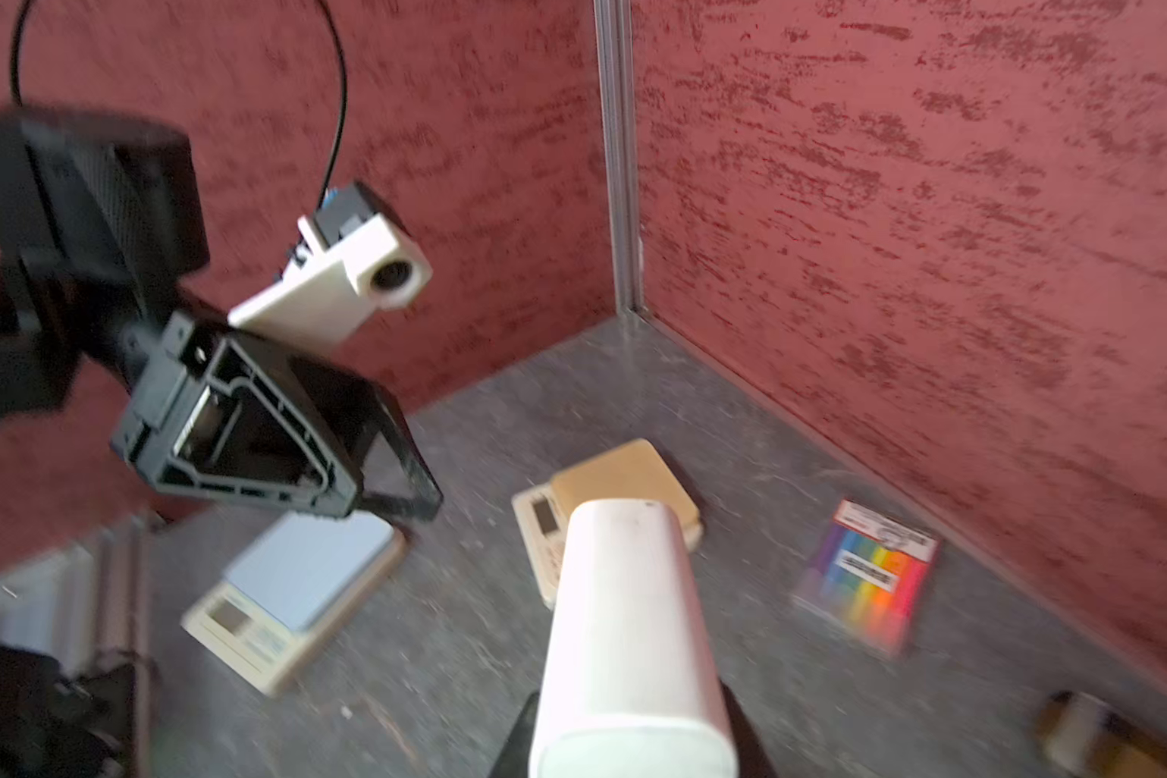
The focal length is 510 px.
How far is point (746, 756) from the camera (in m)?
0.077
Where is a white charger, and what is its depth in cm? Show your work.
Position in the image: (635, 760)
Endpoints: (540, 698), (722, 698)
Size in pixels = 722 − 540 = 182 px
Physical size ≈ 2.4 cm
Distance = focal length × physical size / size in pixels = 510 × 2.4 / 182 = 6.7 cm
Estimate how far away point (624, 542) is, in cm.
9.7
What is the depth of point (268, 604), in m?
0.487
